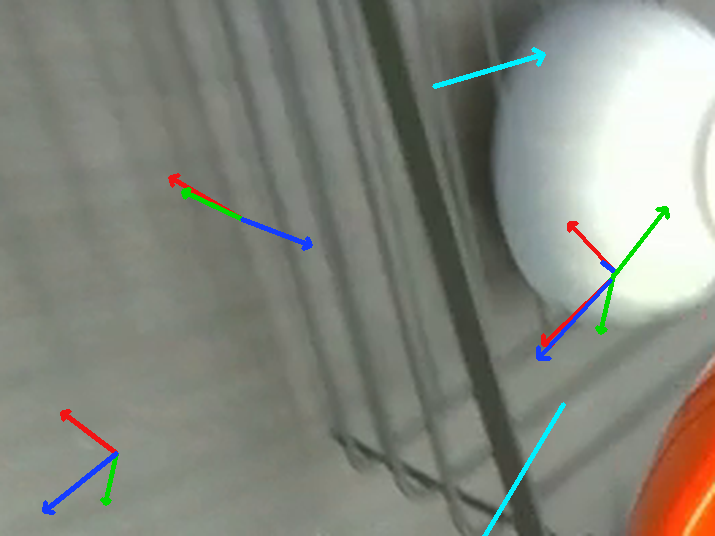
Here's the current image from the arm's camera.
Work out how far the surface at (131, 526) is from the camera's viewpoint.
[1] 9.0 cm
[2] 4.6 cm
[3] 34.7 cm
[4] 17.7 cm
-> [3] 34.7 cm
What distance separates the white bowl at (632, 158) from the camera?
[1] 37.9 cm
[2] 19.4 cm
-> [1] 37.9 cm
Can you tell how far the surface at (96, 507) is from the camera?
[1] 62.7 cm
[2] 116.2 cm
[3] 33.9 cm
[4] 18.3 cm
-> [3] 33.9 cm
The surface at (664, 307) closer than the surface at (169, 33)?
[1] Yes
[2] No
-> [2] No
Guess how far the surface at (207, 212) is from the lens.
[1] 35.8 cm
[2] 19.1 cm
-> [1] 35.8 cm
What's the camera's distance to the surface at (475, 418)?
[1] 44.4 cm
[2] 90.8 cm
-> [1] 44.4 cm
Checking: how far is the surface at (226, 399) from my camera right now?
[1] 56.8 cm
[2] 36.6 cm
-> [2] 36.6 cm
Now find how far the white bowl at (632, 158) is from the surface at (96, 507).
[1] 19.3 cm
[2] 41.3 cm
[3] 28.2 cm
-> [1] 19.3 cm
